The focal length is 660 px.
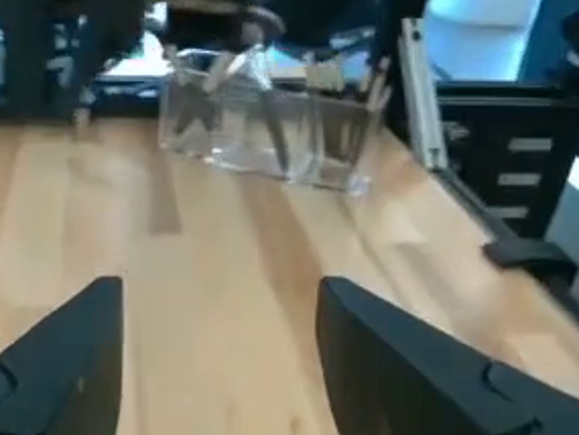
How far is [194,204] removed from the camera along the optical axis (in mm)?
517

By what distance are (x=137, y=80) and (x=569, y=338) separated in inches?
18.33

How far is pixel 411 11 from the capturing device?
0.670 m

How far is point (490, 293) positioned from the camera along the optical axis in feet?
1.536

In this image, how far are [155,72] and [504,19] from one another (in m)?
3.325

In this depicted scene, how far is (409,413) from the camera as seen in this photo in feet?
0.262

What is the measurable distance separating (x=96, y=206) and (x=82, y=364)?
0.440 metres

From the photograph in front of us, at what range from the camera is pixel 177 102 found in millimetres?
573

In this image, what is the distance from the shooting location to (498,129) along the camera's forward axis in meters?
0.752

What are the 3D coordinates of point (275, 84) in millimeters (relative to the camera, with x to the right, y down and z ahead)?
(-14, -116, 577)

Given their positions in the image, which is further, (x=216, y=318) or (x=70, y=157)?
(x=70, y=157)

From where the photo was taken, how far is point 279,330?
1.316ft

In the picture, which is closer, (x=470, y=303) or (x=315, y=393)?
(x=315, y=393)

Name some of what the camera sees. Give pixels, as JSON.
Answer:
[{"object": "clear holder", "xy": [263, 129]}]

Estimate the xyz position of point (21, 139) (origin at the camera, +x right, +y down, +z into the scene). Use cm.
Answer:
(-24.7, -7.2, 57.5)

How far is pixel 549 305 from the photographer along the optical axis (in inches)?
18.36

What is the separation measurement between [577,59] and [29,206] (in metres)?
0.607
